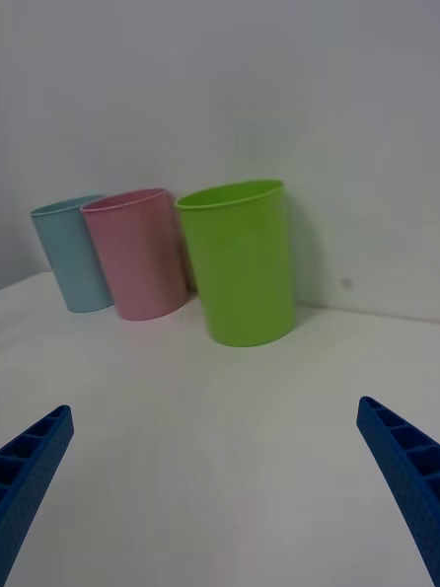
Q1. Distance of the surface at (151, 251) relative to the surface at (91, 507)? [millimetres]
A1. About 411 mm

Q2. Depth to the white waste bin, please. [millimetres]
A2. Not found

